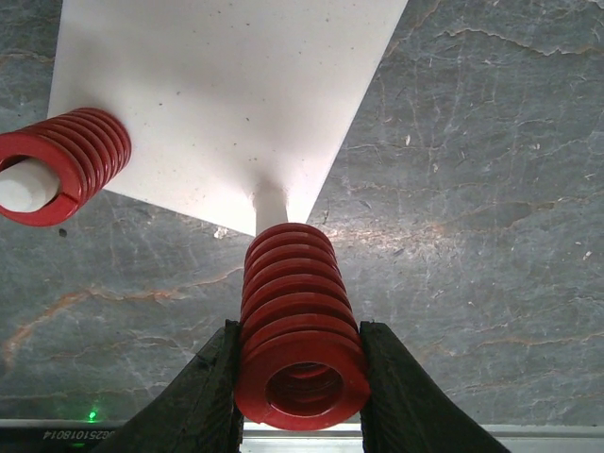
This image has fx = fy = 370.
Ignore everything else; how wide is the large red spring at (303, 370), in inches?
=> 1.1 inches
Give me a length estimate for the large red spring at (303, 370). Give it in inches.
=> 2.3 inches
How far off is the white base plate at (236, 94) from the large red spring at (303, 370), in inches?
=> 4.6 inches
